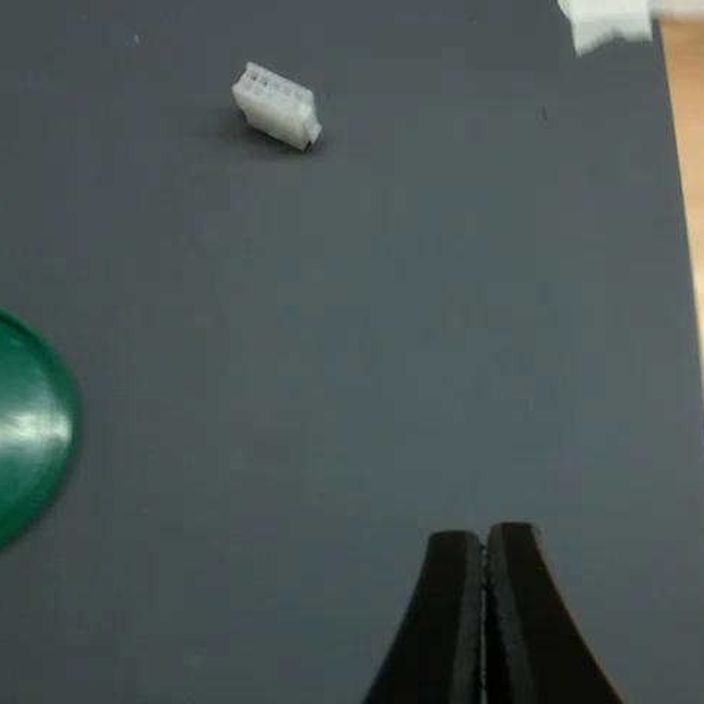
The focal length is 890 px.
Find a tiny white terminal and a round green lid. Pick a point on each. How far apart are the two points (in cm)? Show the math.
Tiny white terminal: pixel (277, 109), depth ≈ 30.5 cm
Round green lid: pixel (11, 430), depth ≈ 28.3 cm
Gap in the image plane ≈ 13.4 cm
Depth gap = 30.5 − 28.3 = 2.2 cm
Total distance = √(gap in the image plane² + depth gap²) = √(13.4² + 2.2²) = 13.6 cm
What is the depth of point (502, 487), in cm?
29.3
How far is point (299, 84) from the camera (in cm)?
33.5
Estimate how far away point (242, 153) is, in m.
0.326
